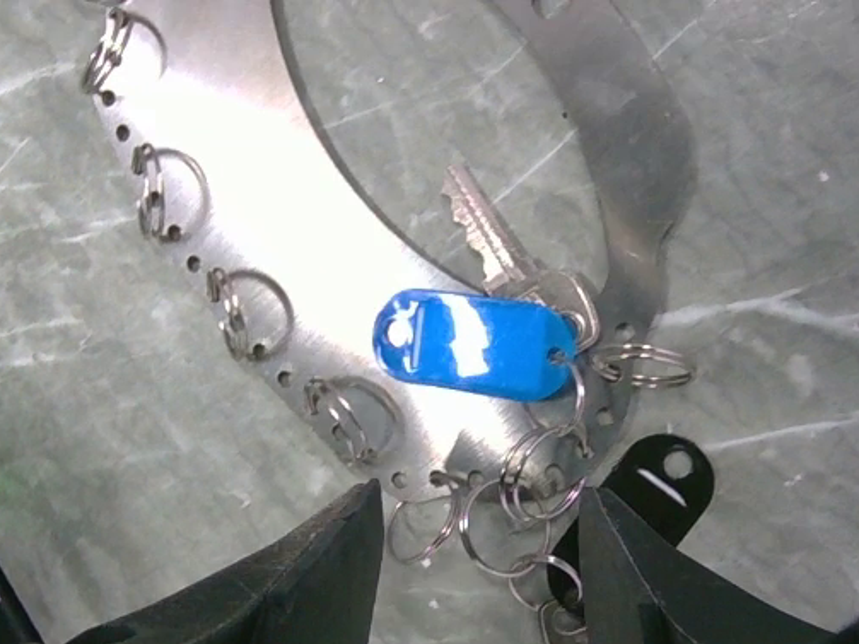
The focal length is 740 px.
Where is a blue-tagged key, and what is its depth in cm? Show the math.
Location: (468, 342)
Edge pixels: (374, 326), (573, 359)
Apparent size = sqrt((573 - 374)**2 + (359 - 326)**2) = 202 px
True size ~ 4.8 cm
Depth = focal length * true size / apparent size = 740 * 4.8 / 202 = 17.6 cm
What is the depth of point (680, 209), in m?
0.16
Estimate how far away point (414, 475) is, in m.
0.18
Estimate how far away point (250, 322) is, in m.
0.19
